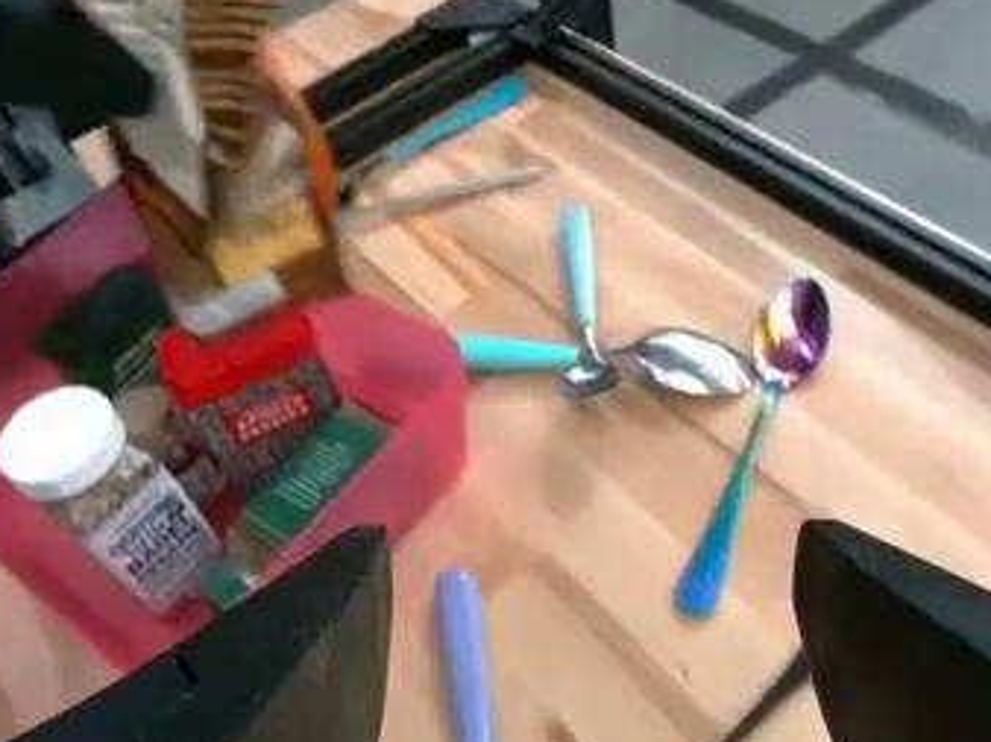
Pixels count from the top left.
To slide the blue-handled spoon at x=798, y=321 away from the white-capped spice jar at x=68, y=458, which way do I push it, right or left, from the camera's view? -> right
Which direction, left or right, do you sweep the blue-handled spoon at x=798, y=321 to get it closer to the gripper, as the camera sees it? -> left
